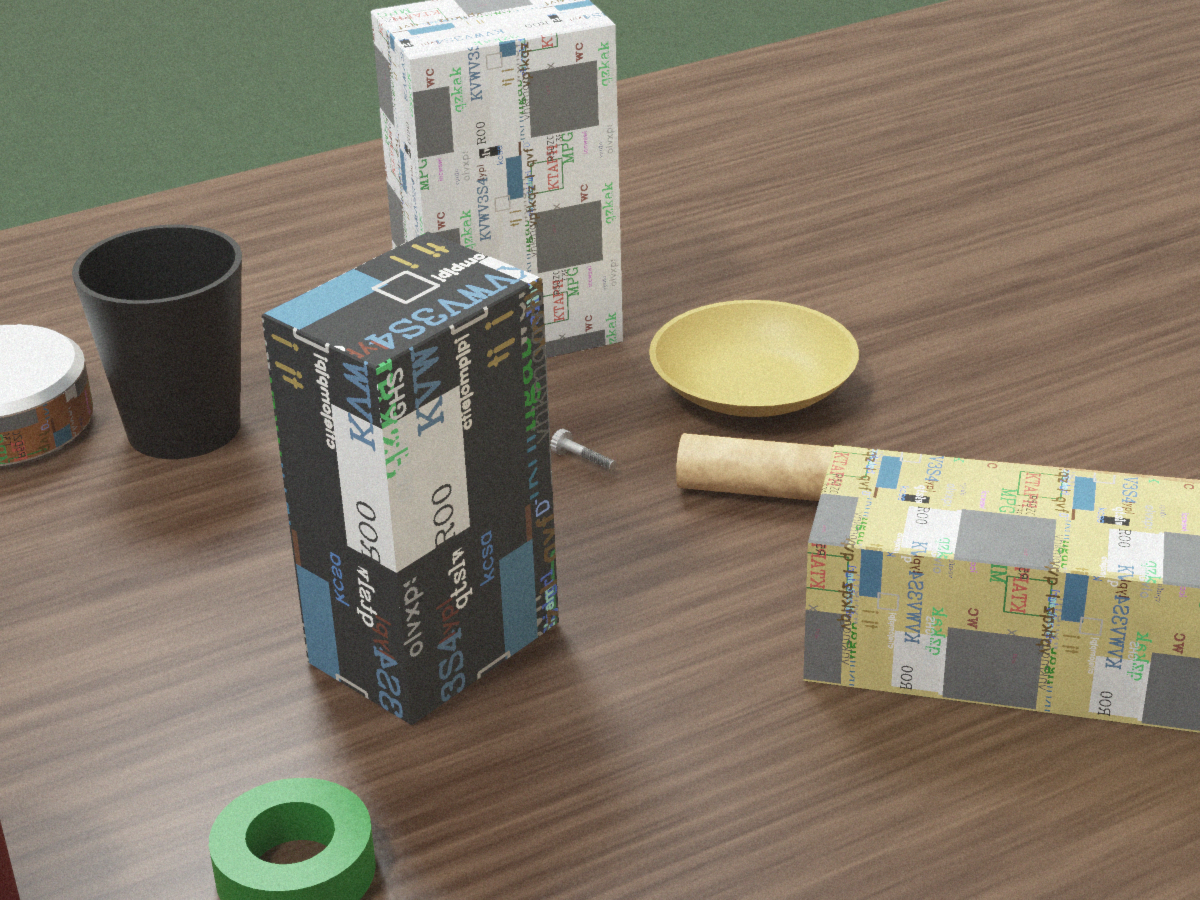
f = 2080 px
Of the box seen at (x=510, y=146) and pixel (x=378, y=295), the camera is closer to pixel (x=378, y=295).
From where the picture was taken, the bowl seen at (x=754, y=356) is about 104 centimetres away.
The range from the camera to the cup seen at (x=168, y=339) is 94 centimetres.
